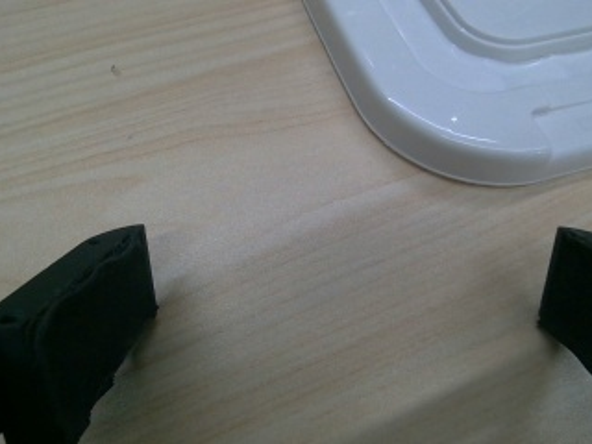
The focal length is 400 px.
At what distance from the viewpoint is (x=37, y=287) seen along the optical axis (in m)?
0.066

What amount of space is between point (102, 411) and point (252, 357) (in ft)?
0.112

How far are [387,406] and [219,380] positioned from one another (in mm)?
38

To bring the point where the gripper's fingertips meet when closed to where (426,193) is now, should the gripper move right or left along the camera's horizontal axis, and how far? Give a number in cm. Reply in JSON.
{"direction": "right", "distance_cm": 2.2}

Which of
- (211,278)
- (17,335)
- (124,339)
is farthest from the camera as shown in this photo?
(211,278)

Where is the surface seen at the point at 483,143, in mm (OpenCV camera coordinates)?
(49, -20, 102)

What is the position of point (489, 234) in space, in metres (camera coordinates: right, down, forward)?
(0.051, 0.003, 0.104)

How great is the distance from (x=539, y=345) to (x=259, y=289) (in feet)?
0.222

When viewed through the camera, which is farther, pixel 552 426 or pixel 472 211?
pixel 472 211

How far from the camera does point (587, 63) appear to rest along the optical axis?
121mm

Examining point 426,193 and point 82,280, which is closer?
point 82,280

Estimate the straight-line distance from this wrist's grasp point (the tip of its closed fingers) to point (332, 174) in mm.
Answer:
21

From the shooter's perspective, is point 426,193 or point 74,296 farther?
point 426,193

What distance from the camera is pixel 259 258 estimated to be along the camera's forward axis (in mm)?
104

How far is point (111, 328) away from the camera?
0.074 meters

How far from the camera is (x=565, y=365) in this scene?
3.52 inches

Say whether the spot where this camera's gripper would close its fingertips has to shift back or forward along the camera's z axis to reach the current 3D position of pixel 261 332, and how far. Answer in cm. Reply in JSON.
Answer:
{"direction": "back", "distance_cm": 1.7}

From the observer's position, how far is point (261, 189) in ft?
0.370

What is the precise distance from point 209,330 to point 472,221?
73mm

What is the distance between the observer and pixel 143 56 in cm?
13.7

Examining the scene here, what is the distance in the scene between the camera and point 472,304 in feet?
0.316

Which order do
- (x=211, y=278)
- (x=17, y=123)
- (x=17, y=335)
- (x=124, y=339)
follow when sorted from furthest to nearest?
(x=17, y=123) > (x=211, y=278) > (x=124, y=339) > (x=17, y=335)

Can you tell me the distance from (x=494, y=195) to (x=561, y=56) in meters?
0.054

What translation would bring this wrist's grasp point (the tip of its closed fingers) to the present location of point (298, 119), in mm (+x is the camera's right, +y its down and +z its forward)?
(-13, -39, 10)

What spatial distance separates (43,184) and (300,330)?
84 mm

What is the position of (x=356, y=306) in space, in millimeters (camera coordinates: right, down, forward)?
(15, 20, 97)

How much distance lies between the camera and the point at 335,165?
11.5cm
